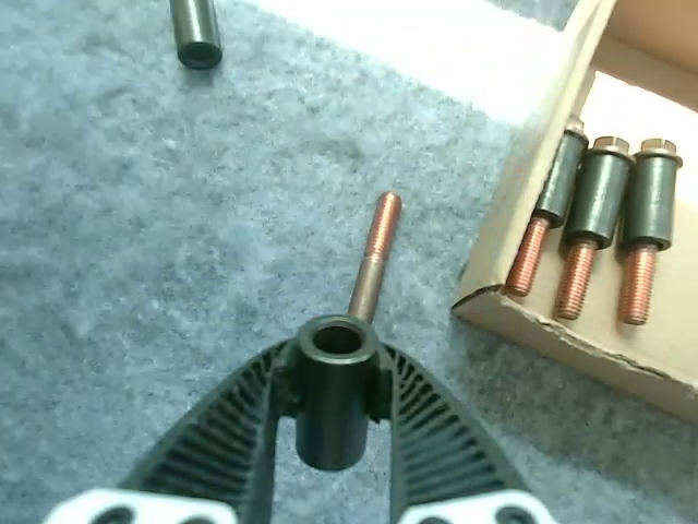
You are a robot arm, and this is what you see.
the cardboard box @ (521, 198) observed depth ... 15.1 centimetres
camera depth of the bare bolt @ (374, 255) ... 18.6 centimetres
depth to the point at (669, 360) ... 19.2 centimetres
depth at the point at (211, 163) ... 19.8 centimetres
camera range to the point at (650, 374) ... 14.3 centimetres
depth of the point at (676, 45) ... 21.8 centimetres
